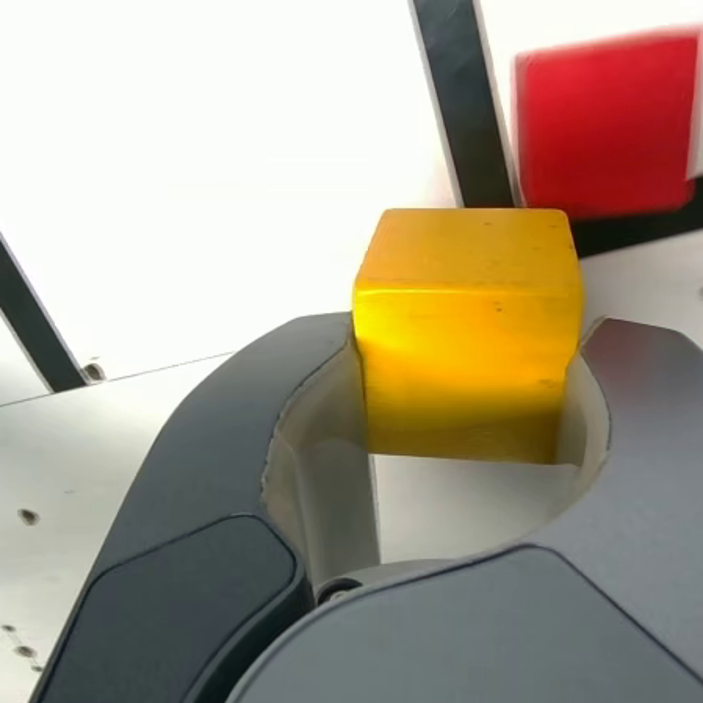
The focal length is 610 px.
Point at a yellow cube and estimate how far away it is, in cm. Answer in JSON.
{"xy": [468, 328], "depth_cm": 10.5}
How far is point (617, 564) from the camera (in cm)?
6.1
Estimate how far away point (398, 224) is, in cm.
12.7
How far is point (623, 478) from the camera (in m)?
0.071
